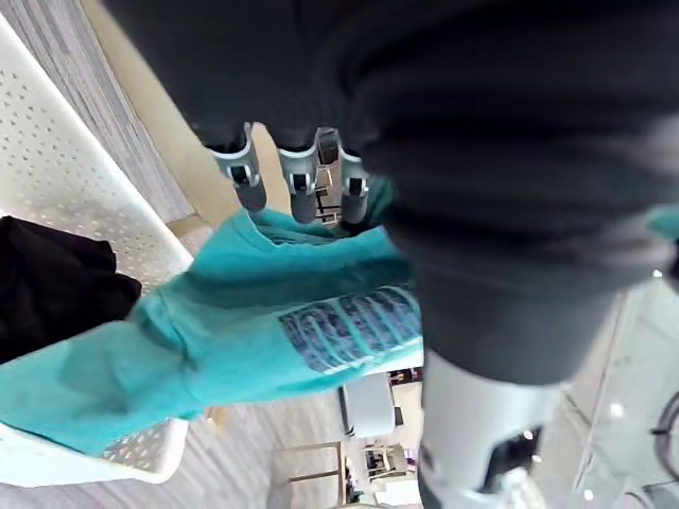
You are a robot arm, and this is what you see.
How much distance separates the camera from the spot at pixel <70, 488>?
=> I'd estimate 0.719 meters.
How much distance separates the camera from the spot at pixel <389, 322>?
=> I'd estimate 0.147 meters.
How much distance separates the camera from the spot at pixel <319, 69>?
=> I'd estimate 0.065 meters.
